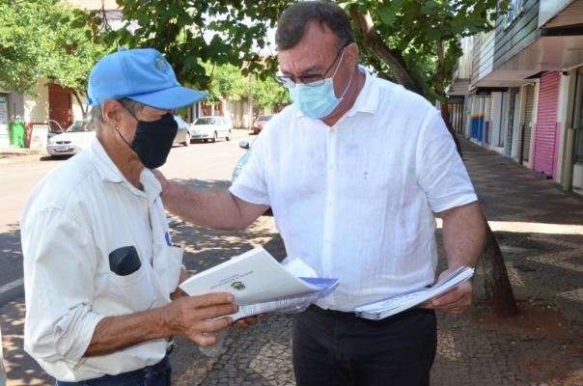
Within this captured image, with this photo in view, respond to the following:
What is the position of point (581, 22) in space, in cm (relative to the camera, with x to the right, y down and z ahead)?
(397, -233, 783)

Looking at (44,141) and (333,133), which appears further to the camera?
(44,141)

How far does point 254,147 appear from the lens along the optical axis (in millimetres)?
2547

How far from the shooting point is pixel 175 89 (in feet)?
6.44

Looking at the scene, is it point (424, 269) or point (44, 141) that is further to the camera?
point (44, 141)

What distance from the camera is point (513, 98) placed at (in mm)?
24094

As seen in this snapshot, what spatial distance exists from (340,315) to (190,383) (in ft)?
6.73

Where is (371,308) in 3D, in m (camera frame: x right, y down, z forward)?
(0.28, 0.41, 2.03)

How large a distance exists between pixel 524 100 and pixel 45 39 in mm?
17327

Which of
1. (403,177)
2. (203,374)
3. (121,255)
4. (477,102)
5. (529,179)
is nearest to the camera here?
(121,255)

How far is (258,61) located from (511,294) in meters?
3.52

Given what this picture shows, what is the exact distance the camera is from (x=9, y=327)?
5.06 metres

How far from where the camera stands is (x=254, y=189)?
2598 mm

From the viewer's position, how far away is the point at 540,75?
17.8 metres

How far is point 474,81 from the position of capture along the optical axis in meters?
23.1

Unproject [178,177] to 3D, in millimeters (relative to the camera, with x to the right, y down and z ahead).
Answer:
(-3113, -437, 15688)

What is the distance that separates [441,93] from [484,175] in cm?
1171

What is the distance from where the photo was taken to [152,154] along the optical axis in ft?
6.51

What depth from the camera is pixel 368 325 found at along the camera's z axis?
88.5 inches

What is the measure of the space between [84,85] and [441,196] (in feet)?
85.4

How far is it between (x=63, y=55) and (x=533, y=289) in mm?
21997

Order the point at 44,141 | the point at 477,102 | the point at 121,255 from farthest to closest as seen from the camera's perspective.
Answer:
1. the point at 477,102
2. the point at 44,141
3. the point at 121,255
